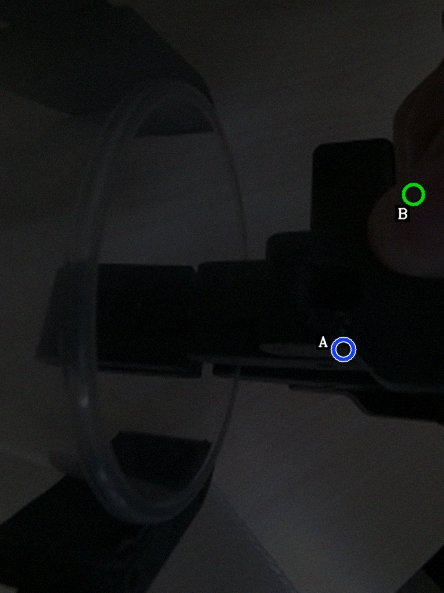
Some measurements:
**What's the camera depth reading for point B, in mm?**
73 millimetres.

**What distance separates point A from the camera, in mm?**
82 millimetres.

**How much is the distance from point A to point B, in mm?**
29 millimetres.

